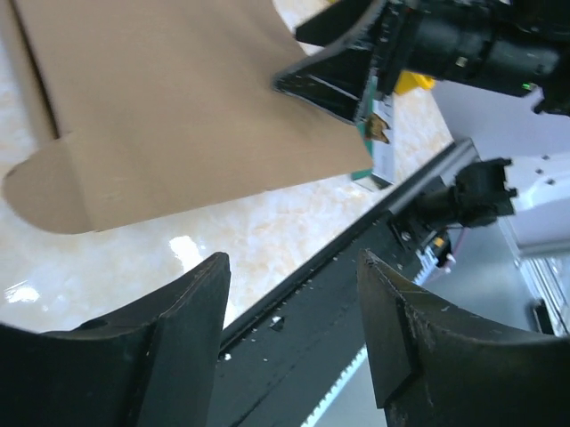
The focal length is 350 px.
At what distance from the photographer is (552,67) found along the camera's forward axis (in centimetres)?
25.1

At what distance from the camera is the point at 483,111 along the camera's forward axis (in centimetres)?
75.3

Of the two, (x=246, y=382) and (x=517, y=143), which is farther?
(x=517, y=143)

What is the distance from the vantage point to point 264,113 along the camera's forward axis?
0.286m

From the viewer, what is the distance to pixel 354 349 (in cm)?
43.4

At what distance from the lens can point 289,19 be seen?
50.8 cm

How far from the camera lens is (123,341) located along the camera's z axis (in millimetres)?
58

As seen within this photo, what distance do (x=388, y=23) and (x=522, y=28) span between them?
3.62 inches

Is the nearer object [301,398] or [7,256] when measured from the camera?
[7,256]

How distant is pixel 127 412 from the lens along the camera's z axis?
0.065m

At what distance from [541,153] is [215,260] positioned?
82.7cm

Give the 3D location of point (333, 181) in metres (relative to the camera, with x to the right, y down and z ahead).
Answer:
(0.062, -0.046, 0.489)

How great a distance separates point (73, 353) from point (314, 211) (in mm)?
414

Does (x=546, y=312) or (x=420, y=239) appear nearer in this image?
(x=420, y=239)

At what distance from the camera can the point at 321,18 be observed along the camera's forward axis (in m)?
0.326

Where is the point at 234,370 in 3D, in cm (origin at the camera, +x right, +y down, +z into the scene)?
(-5.4, 15.4, 34.0)

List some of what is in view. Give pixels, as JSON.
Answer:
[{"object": "cardboard", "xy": [168, 116]}]

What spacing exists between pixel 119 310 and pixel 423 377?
0.072 m
